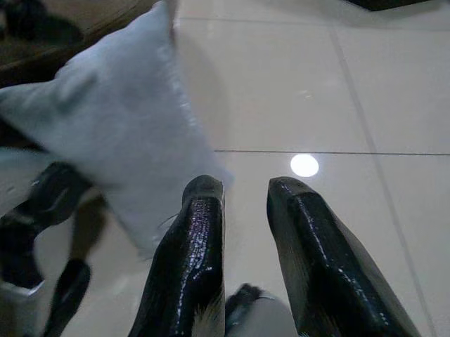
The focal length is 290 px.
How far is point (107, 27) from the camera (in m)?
0.380
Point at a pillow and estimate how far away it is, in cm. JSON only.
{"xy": [113, 114], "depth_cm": 33.6}
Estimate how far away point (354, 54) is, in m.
0.885
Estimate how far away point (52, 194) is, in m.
0.351
